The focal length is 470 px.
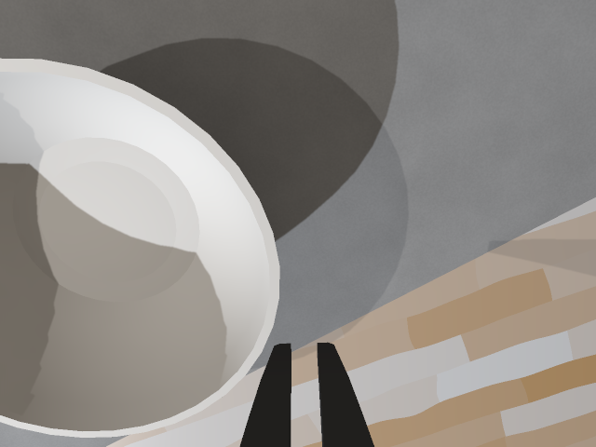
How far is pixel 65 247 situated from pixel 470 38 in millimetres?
159

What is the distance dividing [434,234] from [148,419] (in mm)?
124

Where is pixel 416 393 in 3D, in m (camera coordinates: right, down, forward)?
(0.055, 0.079, 0.220)

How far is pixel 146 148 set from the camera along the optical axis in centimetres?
15.9

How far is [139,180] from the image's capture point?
165 millimetres

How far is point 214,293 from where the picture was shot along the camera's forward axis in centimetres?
17.3

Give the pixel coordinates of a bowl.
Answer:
(121, 257)

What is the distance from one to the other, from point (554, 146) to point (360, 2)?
0.088 m

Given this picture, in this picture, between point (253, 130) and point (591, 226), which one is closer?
point (253, 130)

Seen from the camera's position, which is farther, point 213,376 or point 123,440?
point 123,440

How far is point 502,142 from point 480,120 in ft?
0.039

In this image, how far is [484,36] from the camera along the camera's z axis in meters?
0.155

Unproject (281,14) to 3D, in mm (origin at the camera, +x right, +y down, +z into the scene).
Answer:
(-5, -66, 149)

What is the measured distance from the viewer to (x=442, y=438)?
0.233m

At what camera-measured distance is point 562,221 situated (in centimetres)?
18.5

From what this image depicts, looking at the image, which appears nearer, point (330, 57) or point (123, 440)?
point (330, 57)

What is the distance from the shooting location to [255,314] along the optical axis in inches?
6.01

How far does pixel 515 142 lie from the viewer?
17.0 cm
